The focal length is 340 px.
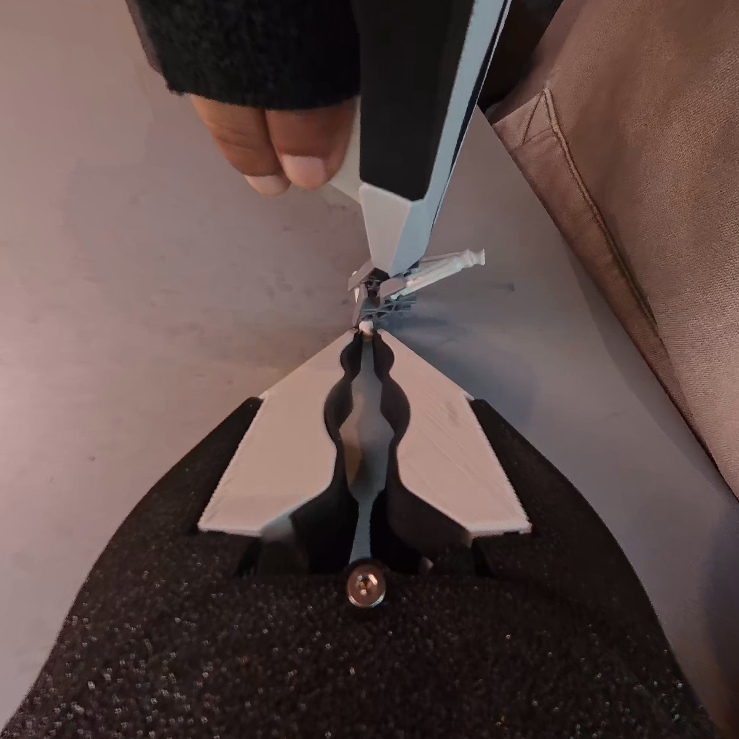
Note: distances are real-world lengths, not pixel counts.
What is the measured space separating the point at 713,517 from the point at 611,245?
0.149 m

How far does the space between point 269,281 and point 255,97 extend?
0.309ft

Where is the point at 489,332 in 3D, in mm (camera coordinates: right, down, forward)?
(60, -19, 170)

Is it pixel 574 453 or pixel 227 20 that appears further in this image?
pixel 574 453

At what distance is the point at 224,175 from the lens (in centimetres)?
16.0

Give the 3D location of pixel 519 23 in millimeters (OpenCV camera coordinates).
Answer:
(140, -323, 315)

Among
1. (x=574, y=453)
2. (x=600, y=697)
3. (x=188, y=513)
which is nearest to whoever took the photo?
(x=600, y=697)

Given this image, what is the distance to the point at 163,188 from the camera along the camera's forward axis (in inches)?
6.01

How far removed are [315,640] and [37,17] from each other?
0.270m

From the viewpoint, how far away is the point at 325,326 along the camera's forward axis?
6.06 inches

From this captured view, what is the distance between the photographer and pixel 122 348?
0.136m

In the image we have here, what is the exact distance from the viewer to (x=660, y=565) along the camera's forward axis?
0.525 ft

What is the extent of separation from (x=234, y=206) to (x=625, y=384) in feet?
0.706

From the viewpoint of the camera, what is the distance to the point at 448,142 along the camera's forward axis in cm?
6.7

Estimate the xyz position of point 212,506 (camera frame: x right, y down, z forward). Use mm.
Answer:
(-31, 27, 68)

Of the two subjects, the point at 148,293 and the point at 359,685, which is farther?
the point at 148,293

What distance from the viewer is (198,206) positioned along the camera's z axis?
154mm

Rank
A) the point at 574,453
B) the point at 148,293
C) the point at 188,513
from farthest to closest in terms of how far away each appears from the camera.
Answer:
the point at 574,453 > the point at 148,293 > the point at 188,513

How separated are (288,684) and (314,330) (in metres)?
0.125

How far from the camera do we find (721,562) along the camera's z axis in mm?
166

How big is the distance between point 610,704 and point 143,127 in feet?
0.764

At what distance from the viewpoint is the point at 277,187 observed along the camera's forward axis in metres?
0.101
